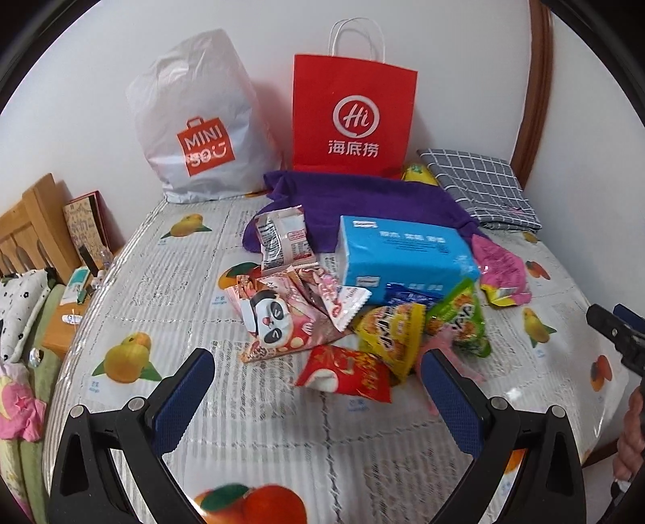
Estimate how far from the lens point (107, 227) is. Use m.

0.548

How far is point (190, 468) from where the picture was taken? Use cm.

12.6

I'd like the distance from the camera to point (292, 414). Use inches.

6.7

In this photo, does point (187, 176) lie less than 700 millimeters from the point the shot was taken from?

Yes.

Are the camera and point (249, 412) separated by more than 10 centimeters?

Yes.

